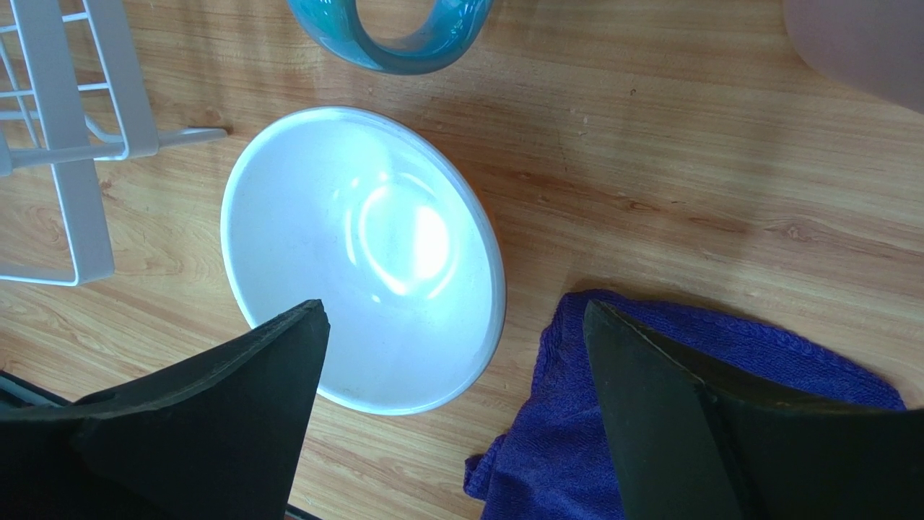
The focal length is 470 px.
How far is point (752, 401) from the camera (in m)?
0.068
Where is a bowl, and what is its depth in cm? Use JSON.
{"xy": [357, 230], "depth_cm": 21.7}
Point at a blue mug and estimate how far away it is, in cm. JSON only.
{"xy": [419, 53], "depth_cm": 13.6}
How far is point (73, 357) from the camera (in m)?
0.368
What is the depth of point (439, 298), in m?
0.208
